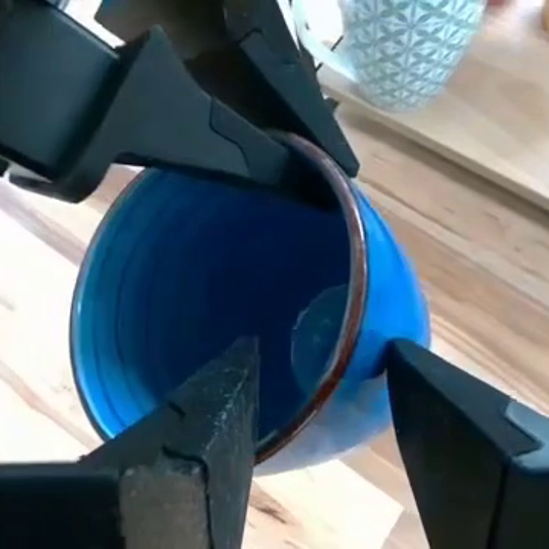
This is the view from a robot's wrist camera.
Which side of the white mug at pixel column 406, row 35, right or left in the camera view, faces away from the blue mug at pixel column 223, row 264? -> right
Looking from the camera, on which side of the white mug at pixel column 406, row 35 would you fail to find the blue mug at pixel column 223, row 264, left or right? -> right
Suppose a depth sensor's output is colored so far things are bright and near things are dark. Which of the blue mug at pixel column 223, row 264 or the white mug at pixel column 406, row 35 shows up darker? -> the blue mug
